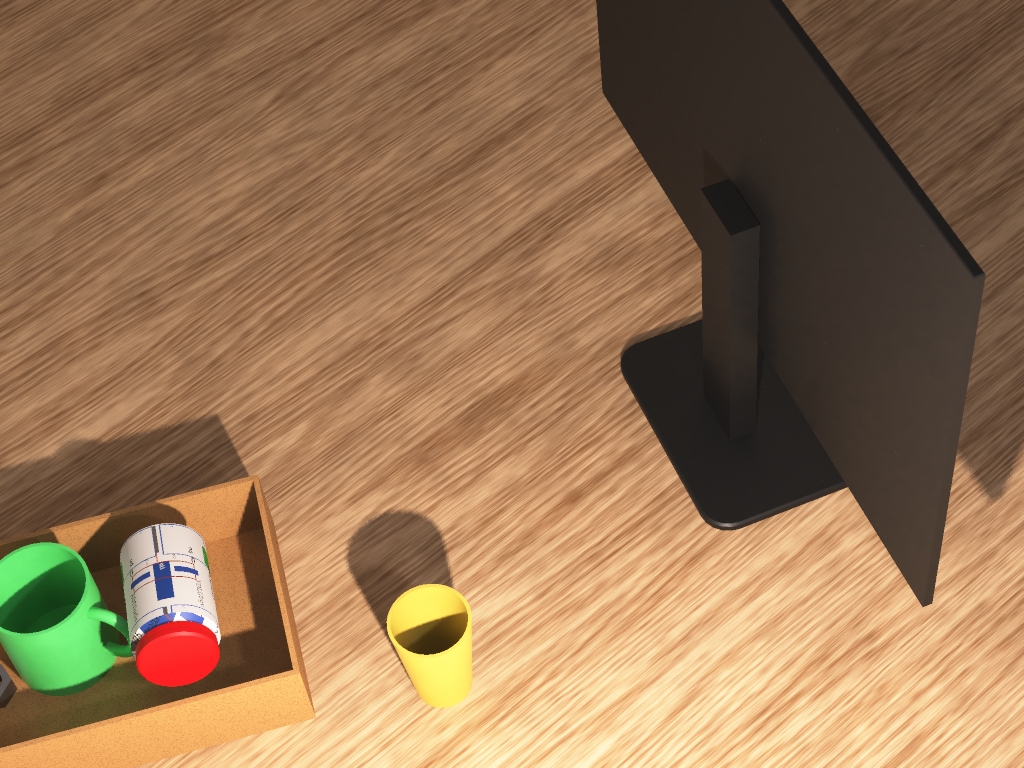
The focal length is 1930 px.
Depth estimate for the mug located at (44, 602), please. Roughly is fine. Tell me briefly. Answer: Roughly 165 cm from the viewpoint.
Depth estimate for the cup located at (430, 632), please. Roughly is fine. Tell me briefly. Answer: Roughly 157 cm from the viewpoint.
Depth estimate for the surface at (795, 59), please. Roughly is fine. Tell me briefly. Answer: Roughly 130 cm from the viewpoint.
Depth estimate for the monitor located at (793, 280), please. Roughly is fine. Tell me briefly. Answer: Roughly 147 cm from the viewpoint.
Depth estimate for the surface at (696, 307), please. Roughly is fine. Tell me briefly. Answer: Roughly 181 cm from the viewpoint.
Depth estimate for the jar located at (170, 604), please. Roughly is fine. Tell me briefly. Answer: Roughly 152 cm from the viewpoint.
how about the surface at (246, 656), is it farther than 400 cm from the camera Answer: No.
